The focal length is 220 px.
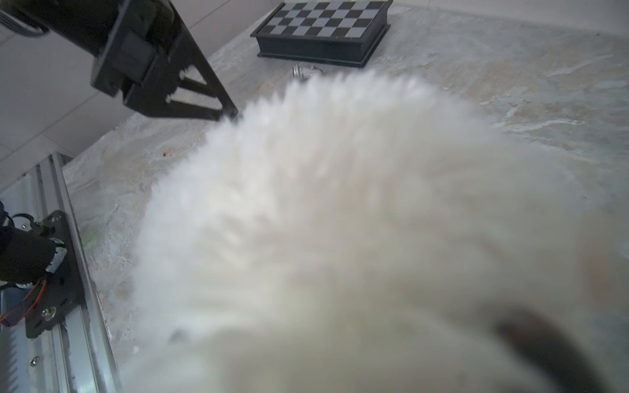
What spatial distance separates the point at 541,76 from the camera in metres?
0.290

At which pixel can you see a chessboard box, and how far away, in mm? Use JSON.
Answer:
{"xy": [323, 24], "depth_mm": 408}

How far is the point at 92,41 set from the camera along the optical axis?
0.493ft

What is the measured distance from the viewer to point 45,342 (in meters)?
0.280

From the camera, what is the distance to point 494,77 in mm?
307

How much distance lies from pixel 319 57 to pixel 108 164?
1.494 ft

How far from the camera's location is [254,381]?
8.3cm

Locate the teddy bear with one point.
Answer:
(340, 221)

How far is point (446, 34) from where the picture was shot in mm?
373

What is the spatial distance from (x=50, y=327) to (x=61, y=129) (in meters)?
0.432

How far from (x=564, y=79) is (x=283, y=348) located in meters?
0.443

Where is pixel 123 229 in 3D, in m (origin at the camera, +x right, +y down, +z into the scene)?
(-0.280, 0.025, 0.345)

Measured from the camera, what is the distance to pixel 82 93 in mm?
484

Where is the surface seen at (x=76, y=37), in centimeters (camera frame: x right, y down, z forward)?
(-15.1, -11.0, 14.7)

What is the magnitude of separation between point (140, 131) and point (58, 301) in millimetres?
319

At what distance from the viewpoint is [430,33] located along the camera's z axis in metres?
0.384

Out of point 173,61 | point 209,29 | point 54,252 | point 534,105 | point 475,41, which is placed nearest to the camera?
point 173,61

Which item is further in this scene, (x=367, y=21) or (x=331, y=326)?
(x=367, y=21)

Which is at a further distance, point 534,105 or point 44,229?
point 44,229
